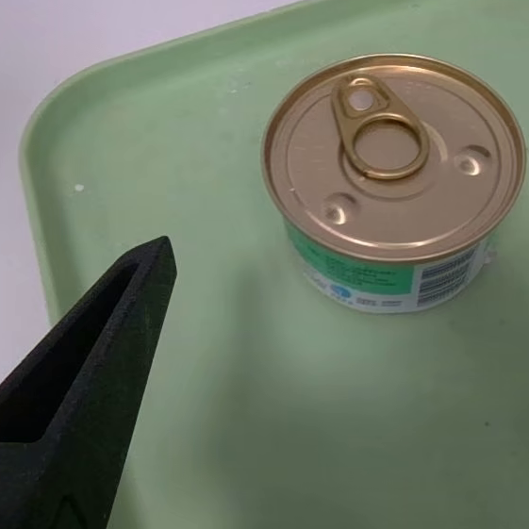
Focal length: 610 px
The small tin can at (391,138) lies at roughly 16.2 centimetres from the camera.
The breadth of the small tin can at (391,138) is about 6.6 centimetres.
